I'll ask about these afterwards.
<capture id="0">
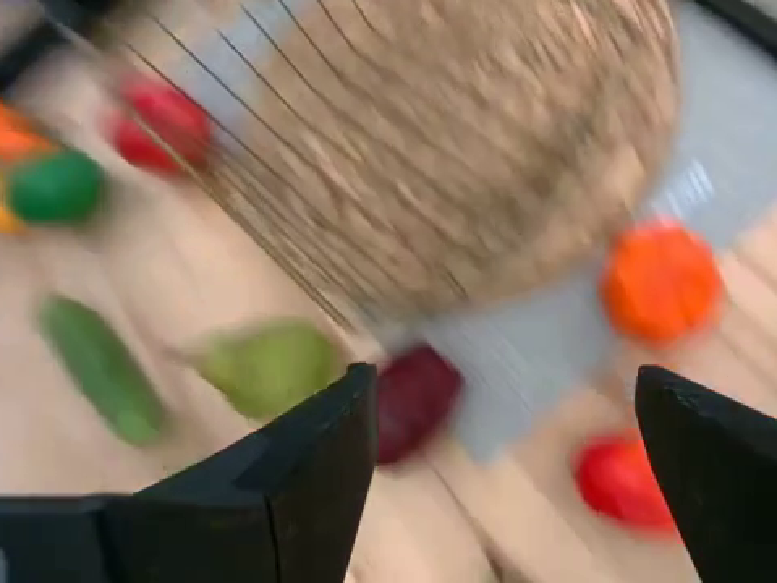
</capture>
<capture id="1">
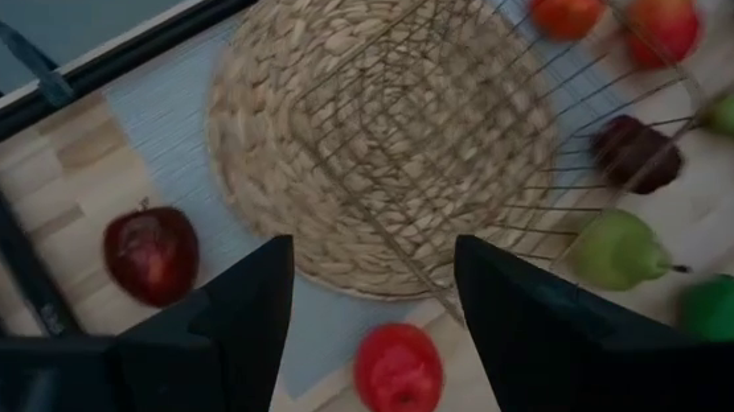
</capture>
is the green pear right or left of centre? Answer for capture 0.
Left
